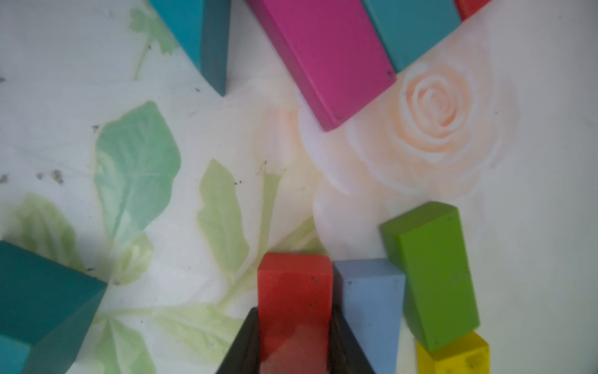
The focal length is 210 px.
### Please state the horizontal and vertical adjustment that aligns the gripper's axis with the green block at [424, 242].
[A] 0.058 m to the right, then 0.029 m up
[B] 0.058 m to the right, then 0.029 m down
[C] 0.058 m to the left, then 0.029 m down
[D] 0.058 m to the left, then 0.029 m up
[A] 0.058 m to the right, then 0.029 m up

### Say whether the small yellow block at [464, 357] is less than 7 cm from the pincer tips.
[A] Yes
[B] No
[B] No

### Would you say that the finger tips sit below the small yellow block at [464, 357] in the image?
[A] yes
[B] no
[B] no

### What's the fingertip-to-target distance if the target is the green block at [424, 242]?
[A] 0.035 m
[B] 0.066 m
[B] 0.066 m

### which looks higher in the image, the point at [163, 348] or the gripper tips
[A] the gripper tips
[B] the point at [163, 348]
[A] the gripper tips

